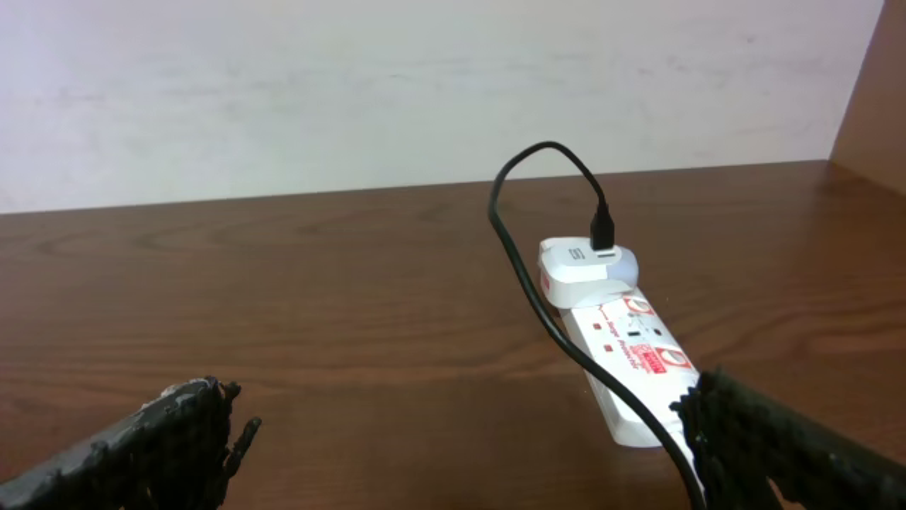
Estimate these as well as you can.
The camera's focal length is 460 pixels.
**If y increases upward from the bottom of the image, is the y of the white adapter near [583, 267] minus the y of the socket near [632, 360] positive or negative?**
positive

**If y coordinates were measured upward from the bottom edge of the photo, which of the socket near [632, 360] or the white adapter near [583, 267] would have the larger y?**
the white adapter

